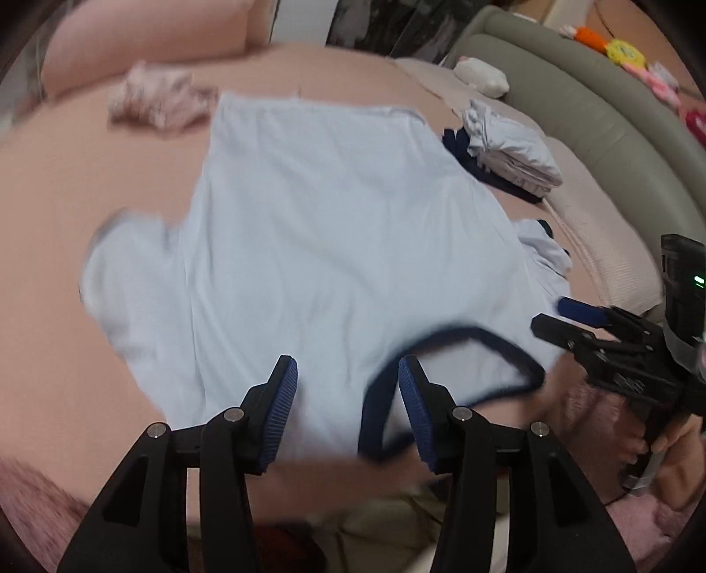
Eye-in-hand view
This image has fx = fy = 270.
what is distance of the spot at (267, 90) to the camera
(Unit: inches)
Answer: 14.1 inches.
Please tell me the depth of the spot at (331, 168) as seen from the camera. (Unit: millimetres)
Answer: 258 millimetres.
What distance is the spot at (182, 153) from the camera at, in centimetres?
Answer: 22.2 centimetres.
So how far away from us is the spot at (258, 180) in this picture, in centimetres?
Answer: 22.2 centimetres.
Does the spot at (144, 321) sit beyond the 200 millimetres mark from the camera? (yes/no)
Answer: No.
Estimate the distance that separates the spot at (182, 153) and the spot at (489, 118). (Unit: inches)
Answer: 16.9 inches.
